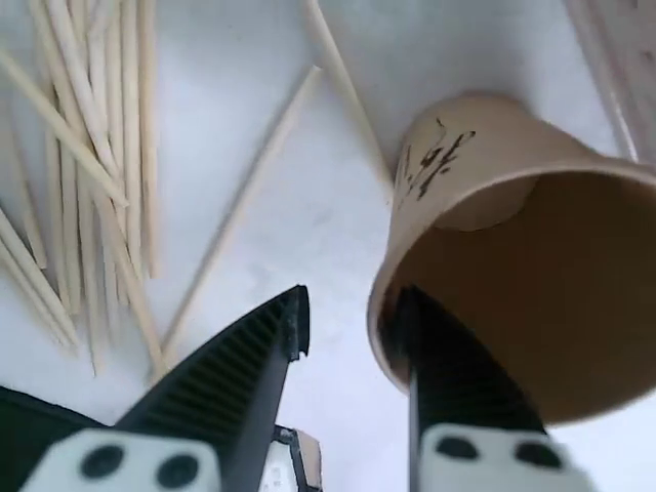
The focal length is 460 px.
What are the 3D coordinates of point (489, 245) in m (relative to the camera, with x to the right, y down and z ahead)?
(0.056, 0.000, 0.171)

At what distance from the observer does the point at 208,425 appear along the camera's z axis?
0.279 feet

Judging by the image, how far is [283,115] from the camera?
0.167 meters

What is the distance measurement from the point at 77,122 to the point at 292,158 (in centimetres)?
7.9

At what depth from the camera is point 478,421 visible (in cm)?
8.5

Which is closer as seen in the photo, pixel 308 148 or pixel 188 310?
pixel 308 148

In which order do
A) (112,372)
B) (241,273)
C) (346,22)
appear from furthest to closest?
1. (112,372)
2. (241,273)
3. (346,22)

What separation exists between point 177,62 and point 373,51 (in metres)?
0.067

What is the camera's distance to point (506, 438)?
0.078m

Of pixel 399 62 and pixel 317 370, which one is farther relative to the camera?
pixel 317 370

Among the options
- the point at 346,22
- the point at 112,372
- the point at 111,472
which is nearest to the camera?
the point at 111,472

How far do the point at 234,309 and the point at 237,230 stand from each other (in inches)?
1.70

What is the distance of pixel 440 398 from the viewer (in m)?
0.090

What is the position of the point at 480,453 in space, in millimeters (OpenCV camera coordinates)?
(23, 34, 75)

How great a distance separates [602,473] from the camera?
264 mm

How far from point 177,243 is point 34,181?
6.0cm

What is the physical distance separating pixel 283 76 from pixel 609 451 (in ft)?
0.845

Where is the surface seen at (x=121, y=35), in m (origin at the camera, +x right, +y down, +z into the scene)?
(-0.072, -0.070, 0.155)

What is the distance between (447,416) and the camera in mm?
86

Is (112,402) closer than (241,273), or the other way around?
(241,273)

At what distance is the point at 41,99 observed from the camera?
0.546 feet

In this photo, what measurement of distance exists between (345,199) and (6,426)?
23.4cm

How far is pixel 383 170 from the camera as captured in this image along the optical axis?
0.575 ft
